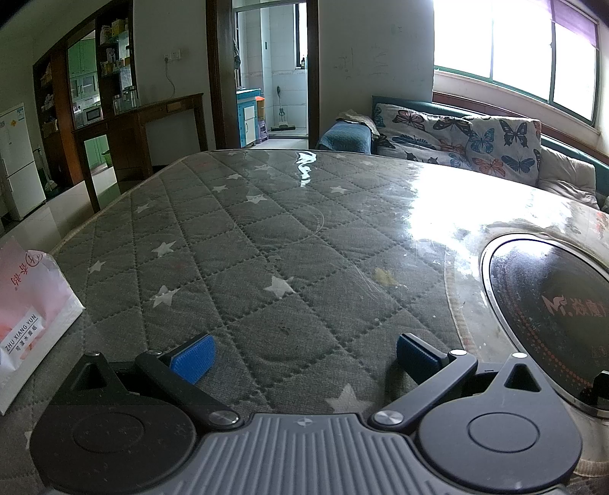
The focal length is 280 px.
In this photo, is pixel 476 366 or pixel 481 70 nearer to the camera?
pixel 476 366

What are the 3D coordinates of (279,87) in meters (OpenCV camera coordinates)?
(-0.390, -2.642, 3.520)

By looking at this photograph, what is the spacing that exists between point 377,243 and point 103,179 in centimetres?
360.9

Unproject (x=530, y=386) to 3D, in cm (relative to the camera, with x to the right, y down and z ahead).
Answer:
(7.5, 3.9, 6.6)

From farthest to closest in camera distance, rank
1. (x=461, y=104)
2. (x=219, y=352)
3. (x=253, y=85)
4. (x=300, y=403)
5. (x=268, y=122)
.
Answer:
(x=268, y=122) > (x=253, y=85) > (x=461, y=104) > (x=219, y=352) > (x=300, y=403)

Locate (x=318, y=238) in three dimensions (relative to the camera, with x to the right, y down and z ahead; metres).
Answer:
(0.011, -0.026, 0.244)

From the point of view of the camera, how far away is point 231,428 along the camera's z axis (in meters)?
0.061

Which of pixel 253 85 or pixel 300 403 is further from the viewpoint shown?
pixel 253 85

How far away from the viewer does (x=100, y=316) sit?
0.169 m

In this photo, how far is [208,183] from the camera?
35.9 centimetres

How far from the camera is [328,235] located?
9.73 inches

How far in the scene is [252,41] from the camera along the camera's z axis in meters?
2.882

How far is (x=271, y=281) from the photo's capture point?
0.656ft

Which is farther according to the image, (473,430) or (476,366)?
(476,366)

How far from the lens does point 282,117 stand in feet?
12.357

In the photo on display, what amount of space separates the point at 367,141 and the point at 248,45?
3199 mm

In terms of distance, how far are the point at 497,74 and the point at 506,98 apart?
265mm

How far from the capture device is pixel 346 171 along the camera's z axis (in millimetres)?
385

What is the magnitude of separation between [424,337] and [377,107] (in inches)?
66.96

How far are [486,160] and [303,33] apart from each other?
3.123 m

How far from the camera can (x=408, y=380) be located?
136mm

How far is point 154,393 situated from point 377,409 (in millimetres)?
100

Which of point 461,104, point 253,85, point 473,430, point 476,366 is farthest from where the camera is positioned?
point 253,85
